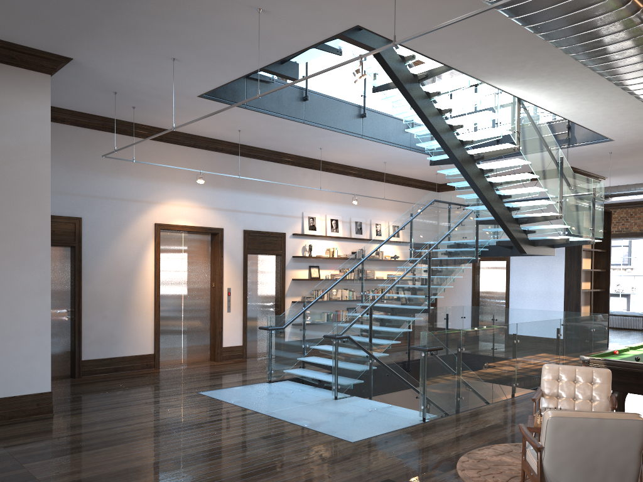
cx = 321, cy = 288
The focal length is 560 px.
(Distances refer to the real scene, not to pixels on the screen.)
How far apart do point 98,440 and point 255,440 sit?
5.43 feet

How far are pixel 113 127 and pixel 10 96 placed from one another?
3.10 m

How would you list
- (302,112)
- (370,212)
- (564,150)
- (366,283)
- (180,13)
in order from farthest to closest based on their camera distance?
(370,212)
(564,150)
(366,283)
(302,112)
(180,13)

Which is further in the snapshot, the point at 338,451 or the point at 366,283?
the point at 366,283

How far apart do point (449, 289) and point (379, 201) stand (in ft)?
11.4

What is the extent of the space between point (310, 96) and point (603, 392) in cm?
669

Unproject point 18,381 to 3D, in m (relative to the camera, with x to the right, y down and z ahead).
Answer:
(-3.63, 1.11, 6.68)

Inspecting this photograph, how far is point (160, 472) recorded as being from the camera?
499cm

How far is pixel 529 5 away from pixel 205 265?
845 cm

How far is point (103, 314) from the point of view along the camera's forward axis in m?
9.63

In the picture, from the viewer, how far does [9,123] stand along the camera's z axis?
21.4ft

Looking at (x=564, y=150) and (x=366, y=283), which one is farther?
(x=564, y=150)

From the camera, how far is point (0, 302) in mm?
6525

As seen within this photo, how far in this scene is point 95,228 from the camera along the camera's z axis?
9487mm

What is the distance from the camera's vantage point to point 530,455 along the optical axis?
14.1ft

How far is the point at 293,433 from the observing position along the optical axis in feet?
20.4

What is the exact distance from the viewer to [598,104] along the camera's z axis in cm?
838

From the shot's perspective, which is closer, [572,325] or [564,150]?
[572,325]

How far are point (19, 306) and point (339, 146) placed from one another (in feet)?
22.6

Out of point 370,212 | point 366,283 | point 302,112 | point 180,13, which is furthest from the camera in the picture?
point 370,212

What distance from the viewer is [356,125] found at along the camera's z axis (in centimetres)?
1048

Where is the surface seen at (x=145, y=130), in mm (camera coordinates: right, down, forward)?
(-3135, -2829, 9946)

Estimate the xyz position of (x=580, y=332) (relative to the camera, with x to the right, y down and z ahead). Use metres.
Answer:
(4.57, 0.78, 9.83)
